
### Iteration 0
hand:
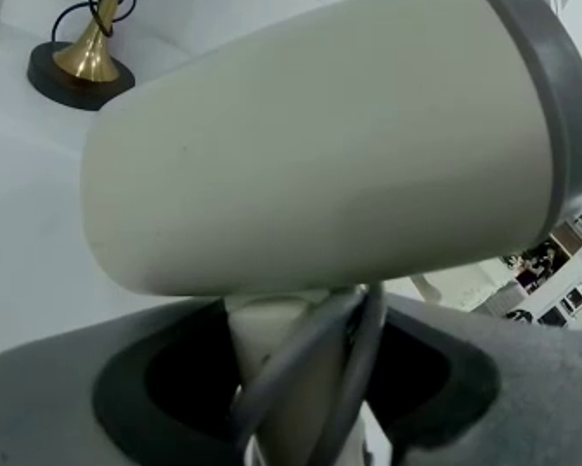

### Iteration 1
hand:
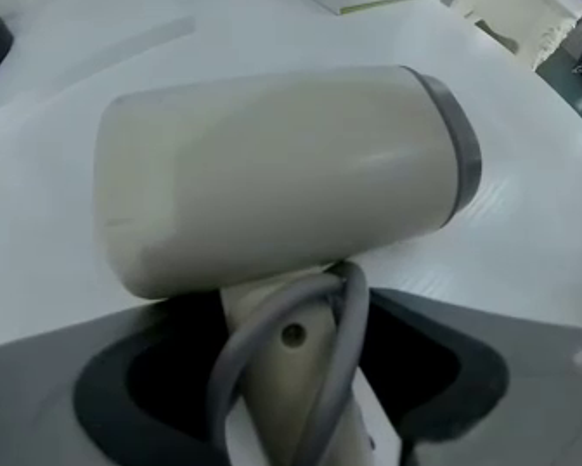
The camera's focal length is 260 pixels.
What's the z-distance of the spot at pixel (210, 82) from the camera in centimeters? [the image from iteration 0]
5.3 centimetres

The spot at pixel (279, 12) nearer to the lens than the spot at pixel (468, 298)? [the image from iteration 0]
yes

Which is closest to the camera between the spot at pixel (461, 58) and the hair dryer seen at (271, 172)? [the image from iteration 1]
the hair dryer seen at (271, 172)

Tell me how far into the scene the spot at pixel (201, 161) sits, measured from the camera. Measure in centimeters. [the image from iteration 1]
6.0 centimetres

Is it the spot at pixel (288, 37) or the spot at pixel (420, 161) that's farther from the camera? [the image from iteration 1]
the spot at pixel (288, 37)

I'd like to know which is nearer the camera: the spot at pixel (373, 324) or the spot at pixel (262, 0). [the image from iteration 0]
the spot at pixel (373, 324)

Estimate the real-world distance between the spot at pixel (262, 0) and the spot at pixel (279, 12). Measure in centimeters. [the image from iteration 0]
3.6 centimetres

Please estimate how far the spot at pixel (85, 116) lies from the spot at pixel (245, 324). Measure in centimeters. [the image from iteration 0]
27.4 centimetres

